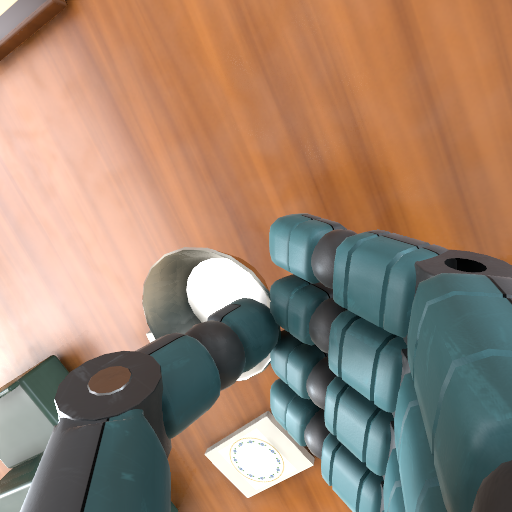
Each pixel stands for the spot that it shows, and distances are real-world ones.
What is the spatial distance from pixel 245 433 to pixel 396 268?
0.284m

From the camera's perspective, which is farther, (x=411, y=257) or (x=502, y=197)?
(x=502, y=197)

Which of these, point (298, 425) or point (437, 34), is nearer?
point (298, 425)

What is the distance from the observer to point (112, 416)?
0.100 meters

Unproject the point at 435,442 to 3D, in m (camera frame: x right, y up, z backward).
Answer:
(0.032, -0.033, -0.064)

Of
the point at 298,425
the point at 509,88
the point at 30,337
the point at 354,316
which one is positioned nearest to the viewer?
the point at 354,316

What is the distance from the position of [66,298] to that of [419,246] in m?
0.333

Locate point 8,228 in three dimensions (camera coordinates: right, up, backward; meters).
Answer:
(-0.231, 0.026, -0.333)

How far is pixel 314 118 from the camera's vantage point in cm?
23.7

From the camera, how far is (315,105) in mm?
234

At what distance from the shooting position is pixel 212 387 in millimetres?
128

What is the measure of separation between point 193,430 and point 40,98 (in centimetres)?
32.6

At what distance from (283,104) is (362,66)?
0.175ft

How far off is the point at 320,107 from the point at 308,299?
0.149 metres

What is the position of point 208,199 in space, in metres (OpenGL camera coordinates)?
(-0.036, 0.043, -0.274)

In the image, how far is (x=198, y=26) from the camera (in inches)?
9.34

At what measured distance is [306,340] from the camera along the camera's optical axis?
145mm

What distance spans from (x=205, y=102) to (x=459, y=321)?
0.762ft

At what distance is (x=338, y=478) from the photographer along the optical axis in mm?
142

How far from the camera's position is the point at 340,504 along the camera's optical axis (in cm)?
33.7

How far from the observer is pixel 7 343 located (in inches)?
15.13

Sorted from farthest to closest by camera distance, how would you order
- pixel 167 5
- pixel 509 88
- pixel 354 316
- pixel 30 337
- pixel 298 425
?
pixel 30 337 > pixel 167 5 > pixel 509 88 > pixel 298 425 > pixel 354 316

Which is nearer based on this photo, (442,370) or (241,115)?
(442,370)
